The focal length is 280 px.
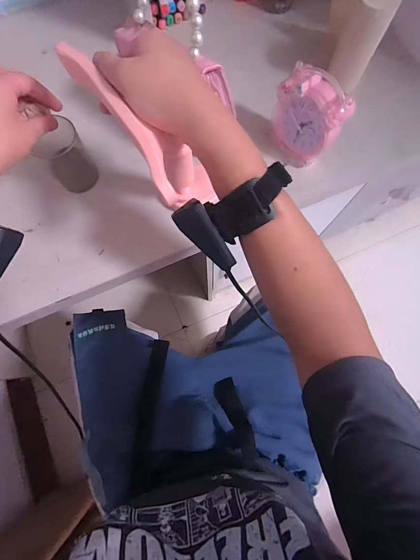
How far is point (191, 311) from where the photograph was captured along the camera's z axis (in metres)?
1.095

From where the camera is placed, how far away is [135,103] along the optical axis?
0.222m

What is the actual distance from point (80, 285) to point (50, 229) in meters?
0.099

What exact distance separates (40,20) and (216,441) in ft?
2.721

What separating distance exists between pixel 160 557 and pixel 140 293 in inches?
31.65

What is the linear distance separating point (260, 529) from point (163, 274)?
82.7 centimetres

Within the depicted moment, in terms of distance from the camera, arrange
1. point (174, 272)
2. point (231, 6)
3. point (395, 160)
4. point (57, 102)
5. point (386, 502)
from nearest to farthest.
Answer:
point (386, 502), point (57, 102), point (395, 160), point (231, 6), point (174, 272)

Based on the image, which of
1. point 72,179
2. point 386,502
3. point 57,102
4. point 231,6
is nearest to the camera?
point 386,502

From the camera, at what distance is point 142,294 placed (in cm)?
100.7

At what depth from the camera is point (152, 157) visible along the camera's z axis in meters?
0.212

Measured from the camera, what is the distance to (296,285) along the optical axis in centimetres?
23.4

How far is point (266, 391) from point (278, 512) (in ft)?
0.748

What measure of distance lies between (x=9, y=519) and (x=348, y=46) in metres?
1.217

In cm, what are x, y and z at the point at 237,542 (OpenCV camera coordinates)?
(2.7, 25.5, 27.2)

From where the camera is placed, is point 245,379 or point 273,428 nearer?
point 273,428

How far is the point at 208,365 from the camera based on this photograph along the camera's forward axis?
557mm

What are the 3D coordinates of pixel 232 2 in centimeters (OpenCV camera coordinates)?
(4.1, -51.0, 51.4)

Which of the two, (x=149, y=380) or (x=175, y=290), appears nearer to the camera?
(x=149, y=380)

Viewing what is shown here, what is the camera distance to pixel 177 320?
108.3 centimetres

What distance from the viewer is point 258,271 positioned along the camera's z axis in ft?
0.840

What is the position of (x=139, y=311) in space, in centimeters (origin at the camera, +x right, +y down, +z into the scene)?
(-25.4, 11.3, 101.3)

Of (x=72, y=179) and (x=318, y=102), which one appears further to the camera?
(x=72, y=179)

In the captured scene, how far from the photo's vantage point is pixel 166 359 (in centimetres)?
56.7
